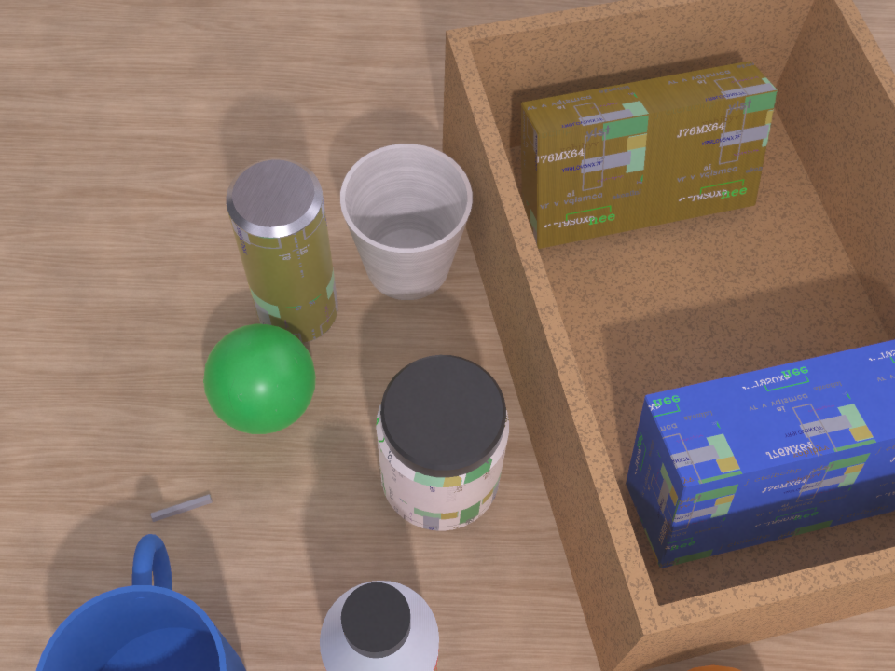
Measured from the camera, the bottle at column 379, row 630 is 45 cm away.
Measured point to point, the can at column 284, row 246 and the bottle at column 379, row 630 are 23 cm apart.
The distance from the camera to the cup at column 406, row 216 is 72 cm.
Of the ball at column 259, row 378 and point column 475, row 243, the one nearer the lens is the ball at column 259, row 378.
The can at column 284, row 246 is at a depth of 58 cm.
